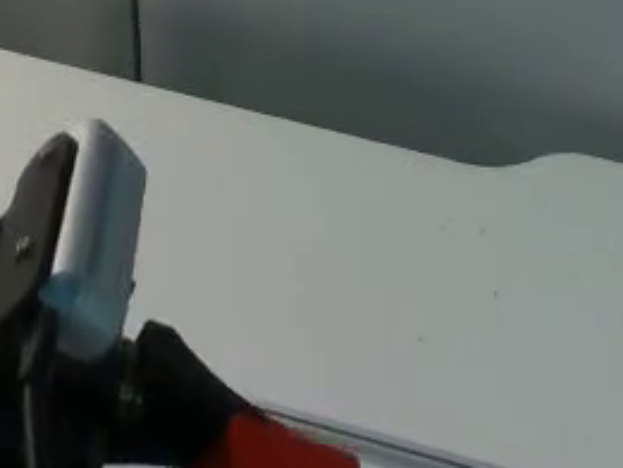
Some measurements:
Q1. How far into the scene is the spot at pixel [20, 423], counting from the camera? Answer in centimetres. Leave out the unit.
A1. 42.1

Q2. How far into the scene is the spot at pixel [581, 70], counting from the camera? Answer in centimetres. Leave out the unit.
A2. 81.0

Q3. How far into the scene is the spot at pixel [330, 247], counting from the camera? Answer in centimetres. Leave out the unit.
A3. 75.7

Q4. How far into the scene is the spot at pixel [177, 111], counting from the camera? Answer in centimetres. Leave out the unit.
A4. 81.6

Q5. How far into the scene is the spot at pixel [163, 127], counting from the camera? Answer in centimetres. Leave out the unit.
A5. 80.7

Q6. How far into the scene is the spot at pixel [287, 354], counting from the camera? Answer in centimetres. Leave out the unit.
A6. 70.7

